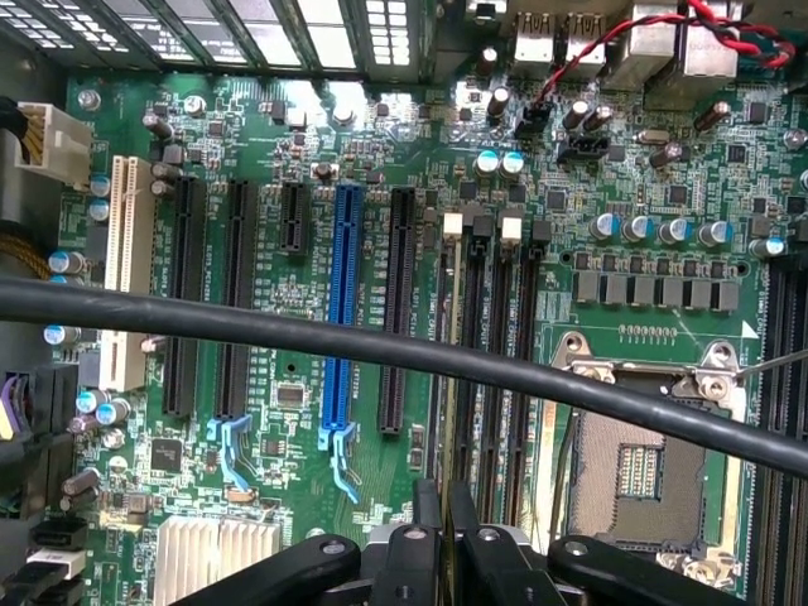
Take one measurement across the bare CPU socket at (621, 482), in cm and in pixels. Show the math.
True size ≈ 4.9 cm
Edge pixels: (574, 478), (701, 489)
Size in the image = sqrt((701 - 574)^2 + (489 - 478)^2) = 127 px
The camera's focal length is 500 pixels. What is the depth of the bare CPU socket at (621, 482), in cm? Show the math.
Depth = focal length * true size / size in the image = 500 * 4.9 / 127 = 19.3 cm
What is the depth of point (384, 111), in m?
0.192
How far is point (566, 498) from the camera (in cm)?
18.9
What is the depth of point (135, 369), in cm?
18.6
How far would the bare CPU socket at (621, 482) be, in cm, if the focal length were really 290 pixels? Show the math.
Depth = focal length * true size / size in the image = 290 * 4.9 / 127 = 11.2 cm
